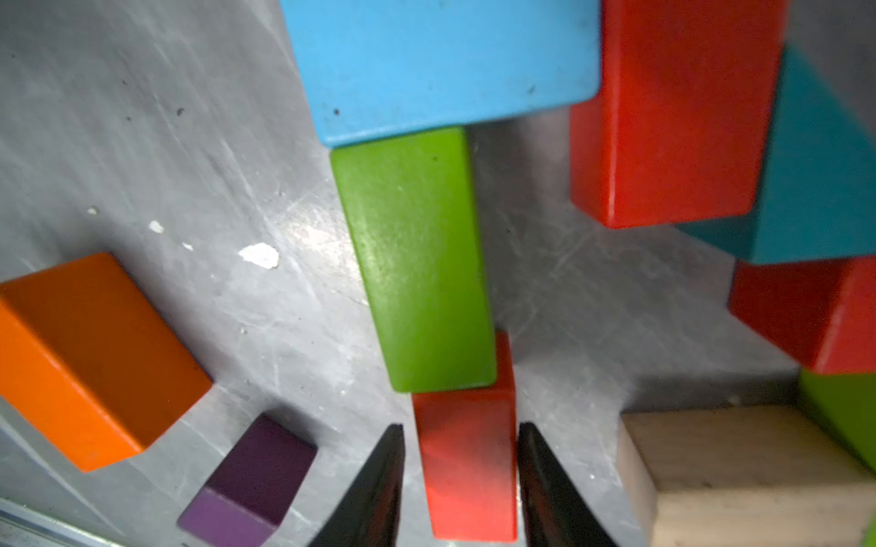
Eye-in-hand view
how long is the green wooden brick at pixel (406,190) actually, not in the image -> Approx. 60 mm
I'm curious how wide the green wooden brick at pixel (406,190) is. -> Approx. 29 mm
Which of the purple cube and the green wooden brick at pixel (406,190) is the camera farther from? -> The purple cube
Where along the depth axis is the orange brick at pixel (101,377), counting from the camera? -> Approx. 96 mm
